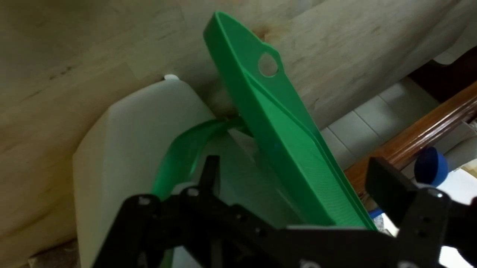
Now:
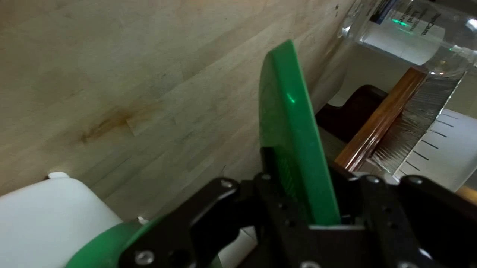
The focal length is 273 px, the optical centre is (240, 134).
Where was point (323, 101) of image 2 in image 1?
[429, 56]
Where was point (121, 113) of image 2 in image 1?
[263, 27]
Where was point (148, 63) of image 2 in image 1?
out of view
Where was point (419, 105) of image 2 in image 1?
out of view
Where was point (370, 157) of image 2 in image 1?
[469, 121]
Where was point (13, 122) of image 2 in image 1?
[207, 19]
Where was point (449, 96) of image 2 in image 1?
out of view
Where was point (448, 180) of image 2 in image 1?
out of view
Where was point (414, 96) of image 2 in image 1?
out of view
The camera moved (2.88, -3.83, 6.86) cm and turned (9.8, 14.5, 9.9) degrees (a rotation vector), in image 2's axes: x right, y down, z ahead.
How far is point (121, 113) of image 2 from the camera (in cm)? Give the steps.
Same point in image 1: (263, 27)
Lens distortion: small
With the camera's turn undone = (263, 27) rotated by (-9.8, -14.5, -9.9) degrees = (180, 80)
Disparity in x = 180 − 121 = 59 px
Pixels from centre = 180 − 240 = -60 px
Depth = (focal length × move right − pixels from centre × move ahead) ÷ disparity = (273 × 2.88 − (-60) × 6.86) ÷ 59 = (786.24 − (-411.6)) ÷ 59 = 1197.84 ÷ 59 = 20.3 cm
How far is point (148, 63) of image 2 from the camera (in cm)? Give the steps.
Same point in image 1: out of view, so can't triangulate
Depth by eye ≈ 19.9 cm
